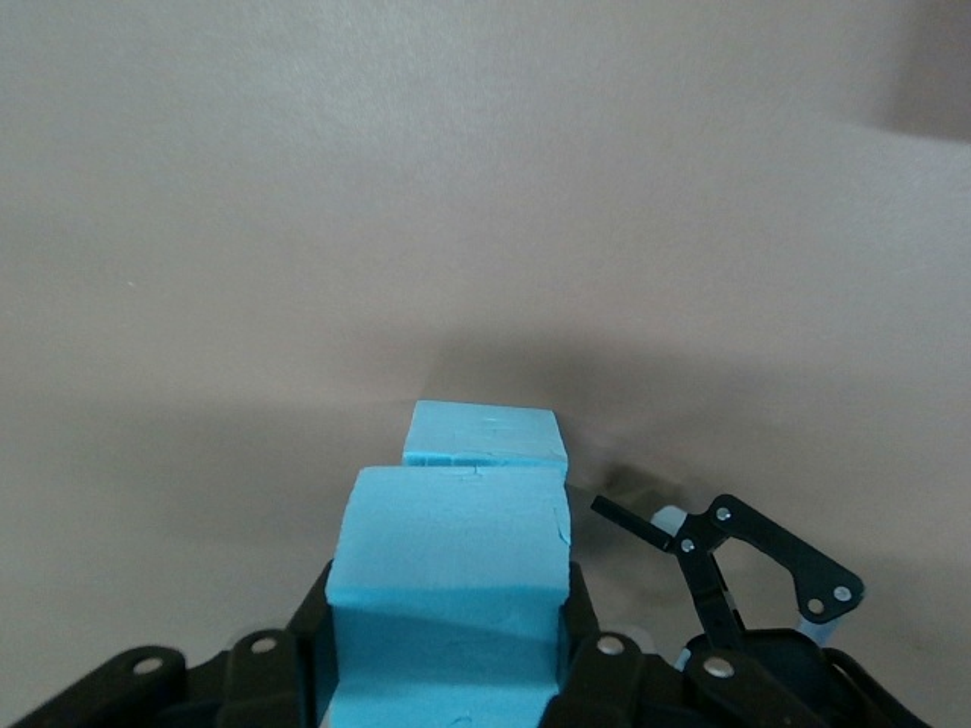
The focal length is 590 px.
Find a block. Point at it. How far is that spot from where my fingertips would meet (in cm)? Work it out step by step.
Where the fingertips would meet: at (453, 592), depth ≈ 16.4 cm
Block: at (452, 433), depth ≈ 23.3 cm
Forward = object depth - fingertip depth = 23.3 - 16.4 = 6.9 cm
Right of the fingertips ≈ -0.4 cm
Down from the fingertips ≈ -3.8 cm
Distance = sqrt(forward^2 + right^2 + down^2) = sqrt(6.9^2 + (-0.4)^2 + (-3.8)^2) = 7.9 cm
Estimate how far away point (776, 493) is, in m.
0.280
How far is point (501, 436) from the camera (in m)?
0.234
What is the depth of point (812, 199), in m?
0.243
